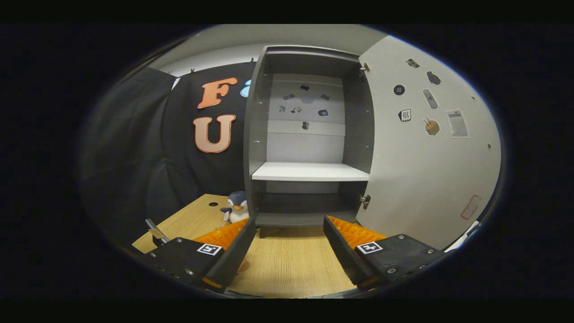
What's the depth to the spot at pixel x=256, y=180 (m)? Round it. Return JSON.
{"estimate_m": 0.50}
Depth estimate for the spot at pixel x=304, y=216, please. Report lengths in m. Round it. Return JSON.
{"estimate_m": 0.52}
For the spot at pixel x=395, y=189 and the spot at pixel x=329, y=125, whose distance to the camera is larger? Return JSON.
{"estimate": "spot at pixel x=329, y=125"}
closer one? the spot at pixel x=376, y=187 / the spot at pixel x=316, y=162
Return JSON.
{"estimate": "spot at pixel x=376, y=187"}
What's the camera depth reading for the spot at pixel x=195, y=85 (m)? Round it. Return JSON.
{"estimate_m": 0.75}
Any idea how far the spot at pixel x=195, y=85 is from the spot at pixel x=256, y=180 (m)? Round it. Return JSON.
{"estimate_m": 0.99}
